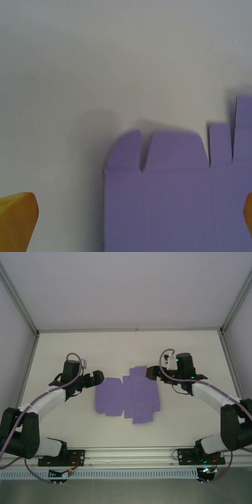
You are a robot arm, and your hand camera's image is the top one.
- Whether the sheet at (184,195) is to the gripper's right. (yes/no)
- yes
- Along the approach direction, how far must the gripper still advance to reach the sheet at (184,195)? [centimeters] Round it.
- 9 cm
